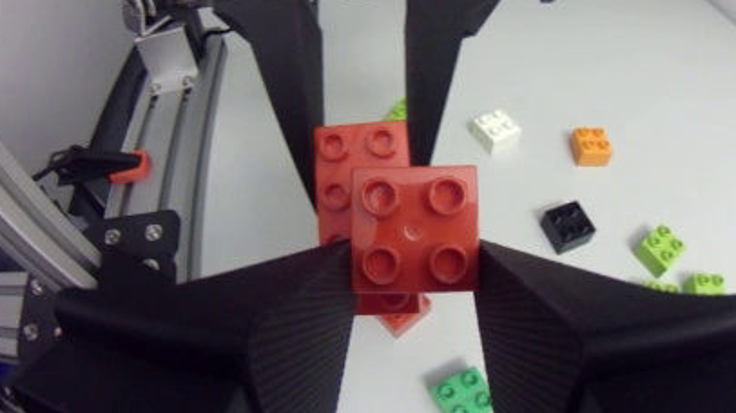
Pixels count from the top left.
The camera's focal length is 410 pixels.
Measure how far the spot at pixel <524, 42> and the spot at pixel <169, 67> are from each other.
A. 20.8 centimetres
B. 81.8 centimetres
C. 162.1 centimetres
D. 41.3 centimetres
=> D
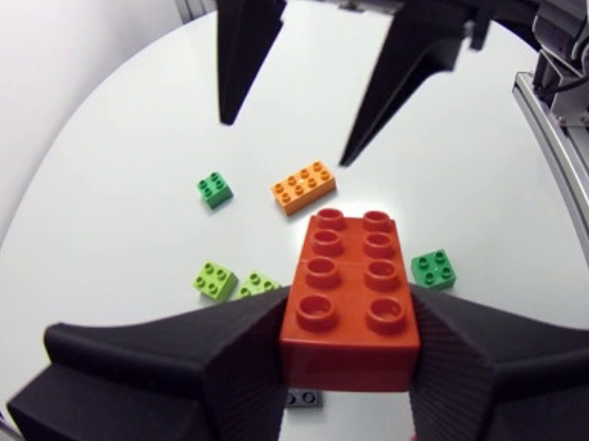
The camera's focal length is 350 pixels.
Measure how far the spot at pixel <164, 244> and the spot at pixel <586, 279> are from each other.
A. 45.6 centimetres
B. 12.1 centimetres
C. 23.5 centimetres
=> A
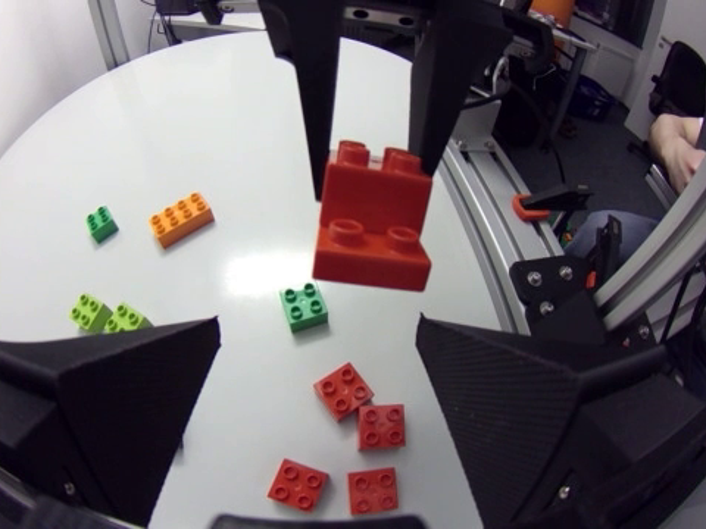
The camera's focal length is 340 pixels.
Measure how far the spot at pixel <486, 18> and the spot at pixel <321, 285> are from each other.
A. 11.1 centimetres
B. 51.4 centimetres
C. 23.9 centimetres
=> C
